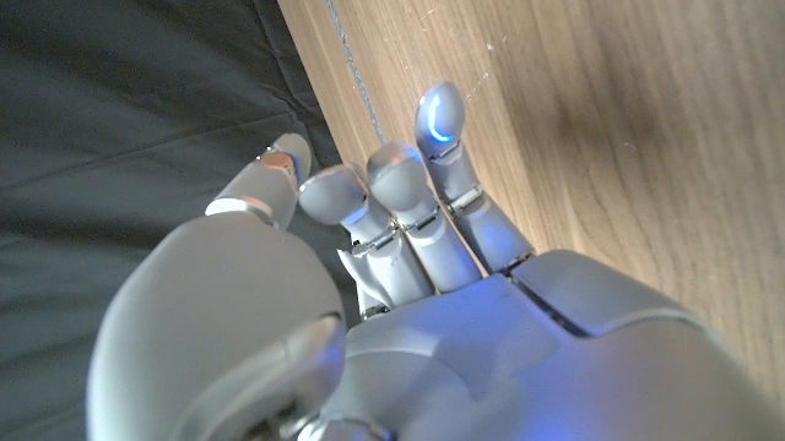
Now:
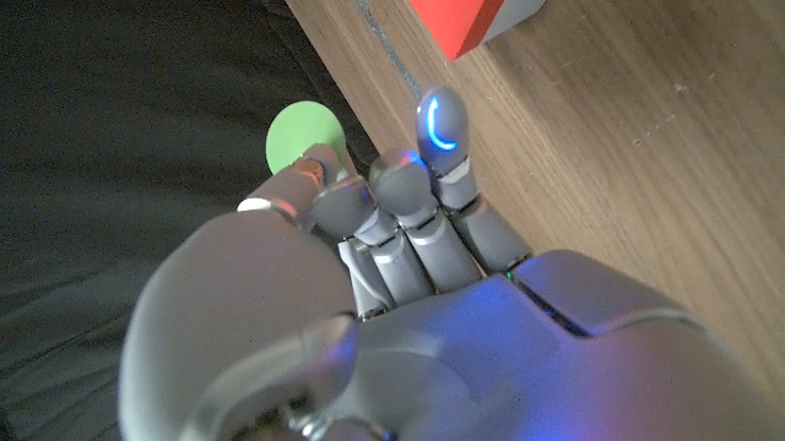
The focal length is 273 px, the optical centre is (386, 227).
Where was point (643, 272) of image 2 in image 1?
hidden
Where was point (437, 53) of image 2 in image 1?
out of view
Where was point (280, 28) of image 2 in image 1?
out of view
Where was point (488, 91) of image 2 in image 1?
[385, 34]
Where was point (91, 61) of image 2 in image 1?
out of view
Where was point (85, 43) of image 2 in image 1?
out of view
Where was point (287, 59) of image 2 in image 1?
out of view
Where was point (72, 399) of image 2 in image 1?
out of view
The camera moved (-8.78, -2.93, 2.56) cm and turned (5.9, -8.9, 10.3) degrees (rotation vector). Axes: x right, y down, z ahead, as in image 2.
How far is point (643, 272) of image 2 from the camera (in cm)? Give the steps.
In image 1: hidden, so can't triangulate
Depth by eye: about 23.0 cm
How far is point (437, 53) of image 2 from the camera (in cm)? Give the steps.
In image 1: out of view, so can't triangulate
Depth by eye: about 30.4 cm
